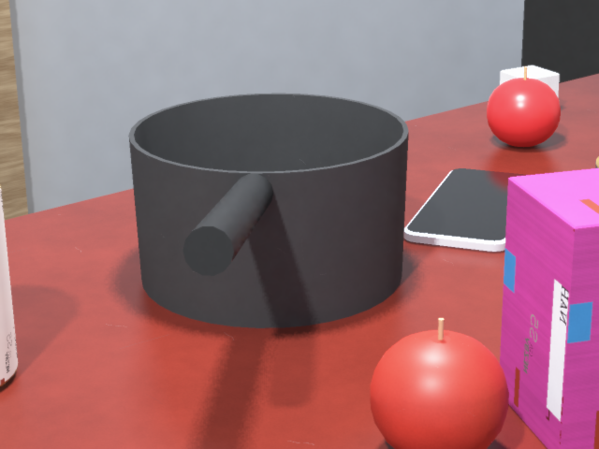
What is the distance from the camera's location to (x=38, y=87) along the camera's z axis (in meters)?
3.04

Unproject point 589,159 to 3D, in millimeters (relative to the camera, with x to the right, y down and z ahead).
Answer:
(230, -52, 1047)

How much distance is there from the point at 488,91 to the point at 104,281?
2.61 meters

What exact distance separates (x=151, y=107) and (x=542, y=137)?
84.64 inches

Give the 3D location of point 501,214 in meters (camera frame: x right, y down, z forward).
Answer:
(0.139, -0.007, 0.907)

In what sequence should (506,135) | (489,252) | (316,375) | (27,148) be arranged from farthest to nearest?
(27,148) > (506,135) > (489,252) > (316,375)

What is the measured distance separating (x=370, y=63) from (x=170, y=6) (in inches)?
20.32

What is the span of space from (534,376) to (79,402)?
0.23 meters

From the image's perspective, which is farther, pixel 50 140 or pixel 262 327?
pixel 50 140

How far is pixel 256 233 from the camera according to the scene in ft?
2.42

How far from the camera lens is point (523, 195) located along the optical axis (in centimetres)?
62.4

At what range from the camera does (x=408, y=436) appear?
1.945ft

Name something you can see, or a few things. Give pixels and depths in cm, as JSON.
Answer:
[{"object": "pot", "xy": [306, 223], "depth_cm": 73.7}]

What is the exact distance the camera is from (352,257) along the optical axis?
0.76 meters

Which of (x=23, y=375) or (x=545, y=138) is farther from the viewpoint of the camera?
(x=545, y=138)

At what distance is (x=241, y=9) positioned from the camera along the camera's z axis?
10.183ft

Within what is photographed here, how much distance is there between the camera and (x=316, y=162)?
0.89 metres

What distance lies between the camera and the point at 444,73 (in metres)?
3.29
